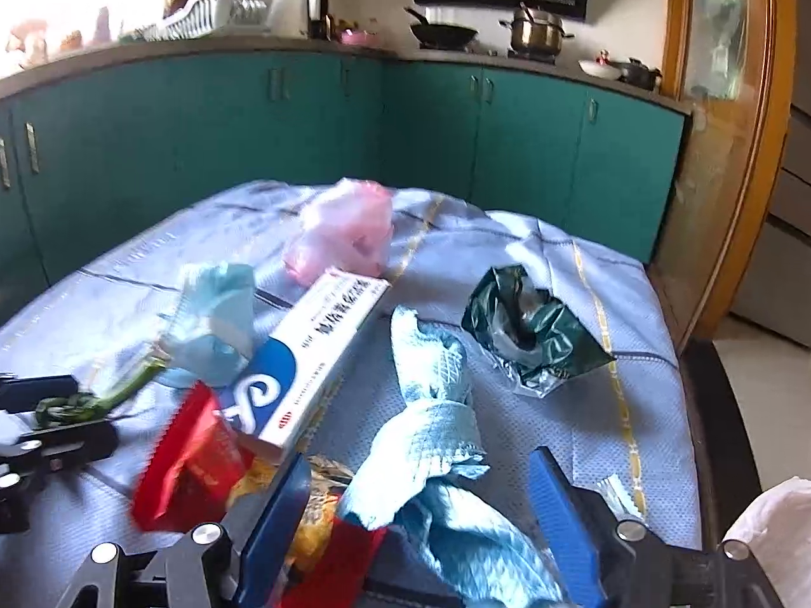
Hooking the toothpaste box at pixel (269, 405) and towing it leftward across the picture would take it which way, toward the centre or away from the centre? -> away from the centre
Suppose I mirror this picture across its horizontal axis. Would the toothpaste box at pixel (269, 405) then appear on the left or right? -> left
